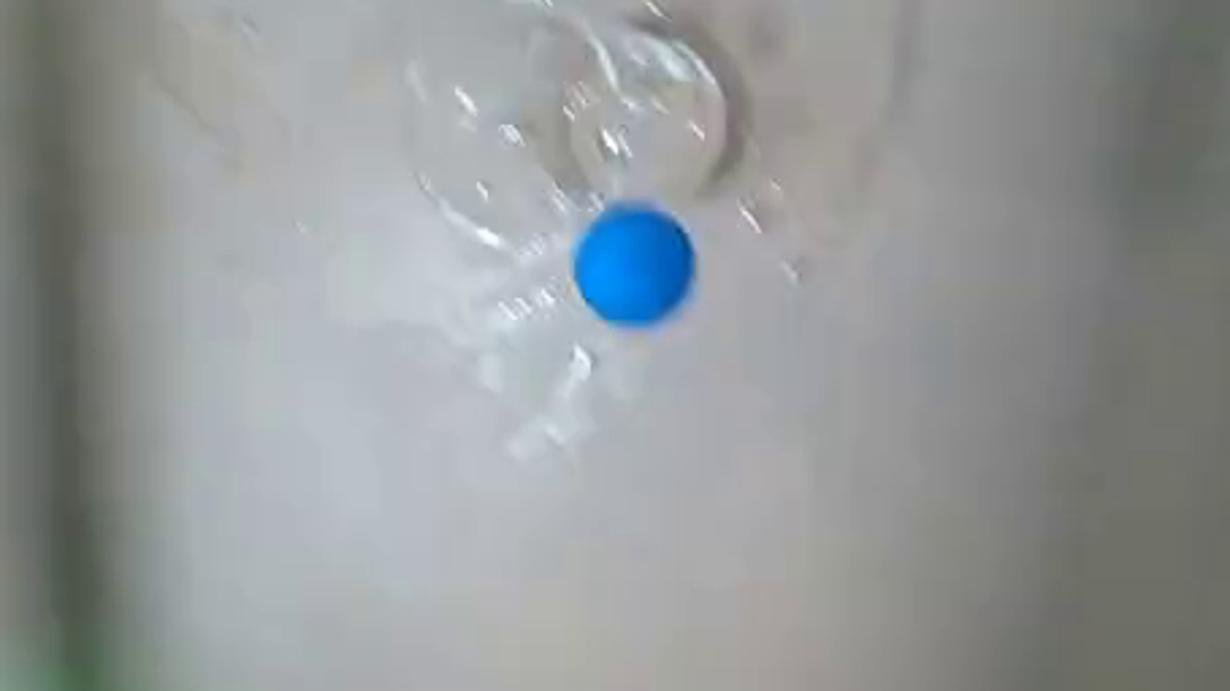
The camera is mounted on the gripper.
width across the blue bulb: 33 mm
